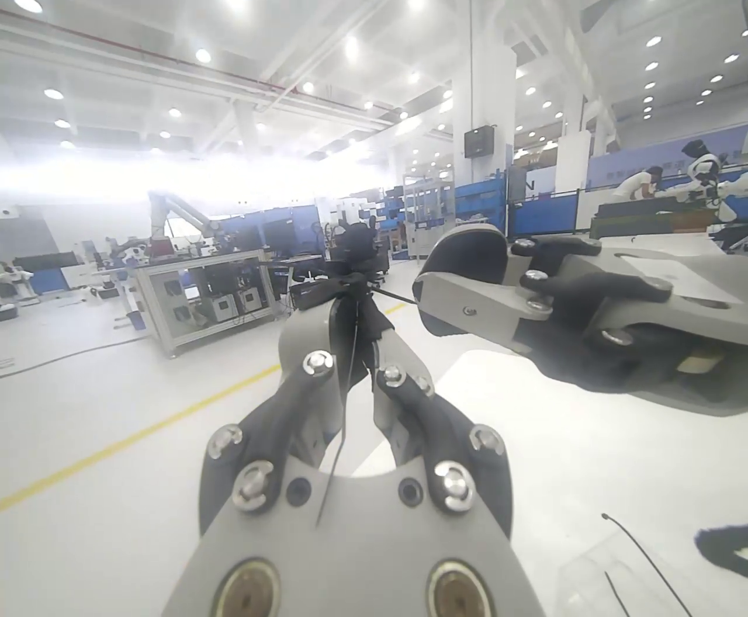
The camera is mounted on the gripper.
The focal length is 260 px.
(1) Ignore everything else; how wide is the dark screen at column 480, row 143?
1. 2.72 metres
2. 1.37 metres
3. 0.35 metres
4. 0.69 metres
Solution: 4. 0.69 metres
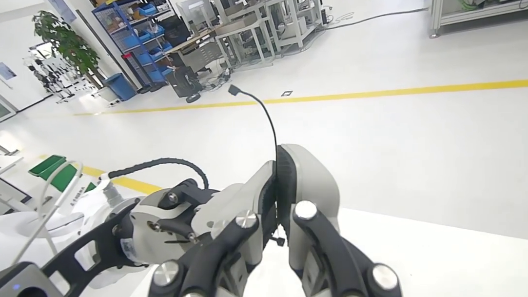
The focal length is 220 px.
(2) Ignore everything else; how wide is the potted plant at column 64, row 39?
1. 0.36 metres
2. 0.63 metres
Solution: 2. 0.63 metres
